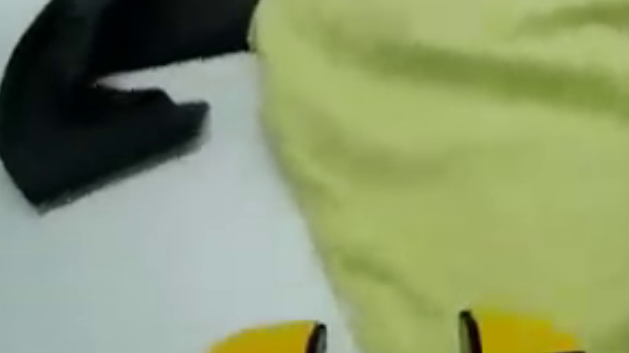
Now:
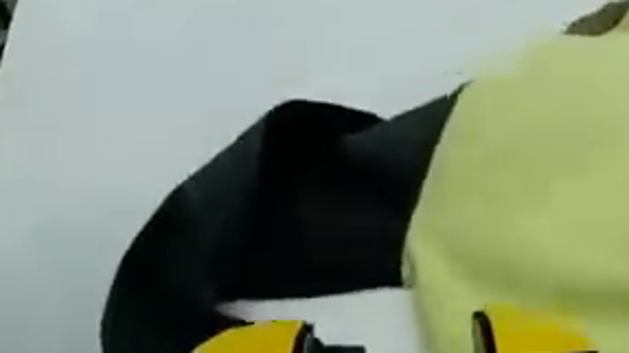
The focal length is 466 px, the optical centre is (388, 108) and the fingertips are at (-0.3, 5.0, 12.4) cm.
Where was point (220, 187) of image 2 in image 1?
out of view
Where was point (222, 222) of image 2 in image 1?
[101, 8]
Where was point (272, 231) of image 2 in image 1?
[142, 13]
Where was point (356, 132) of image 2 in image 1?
out of view
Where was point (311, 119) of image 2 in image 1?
out of view
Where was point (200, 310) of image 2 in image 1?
[74, 80]
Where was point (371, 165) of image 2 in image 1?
out of view
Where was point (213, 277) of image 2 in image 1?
[91, 55]
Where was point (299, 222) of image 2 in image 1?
[165, 5]
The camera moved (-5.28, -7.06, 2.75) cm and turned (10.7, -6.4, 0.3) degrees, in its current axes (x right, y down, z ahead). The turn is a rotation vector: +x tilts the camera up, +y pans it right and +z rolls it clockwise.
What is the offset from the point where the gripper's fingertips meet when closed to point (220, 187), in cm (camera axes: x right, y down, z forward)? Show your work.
In image 1: out of view, so can't triangulate
Estimated depth ≈ 21.7 cm
Right of the camera ≈ -8.3 cm
Down from the camera ≈ 3.9 cm
From the fingertips = (right, down, depth) − fingertips = (-8.3, 3.9, 21.7) − (-0.3, 5.0, 12.4) = (-8.0, -1.1, 9.3) cm
Between the fingers? no
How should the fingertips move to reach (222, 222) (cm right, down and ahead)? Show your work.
In image 1: (101, 8)
Lens distortion: too large to triangulate
Estimated depth ≈ 21.2 cm
Right of the camera ≈ -8.1 cm
Down from the camera ≈ 5.6 cm
From the fingertips = (right, down, depth) − fingertips = (-8.1, 5.6, 21.2) − (-0.3, 5.0, 12.4) = (-7.8, 0.6, 8.8) cm
Between the fingers? no
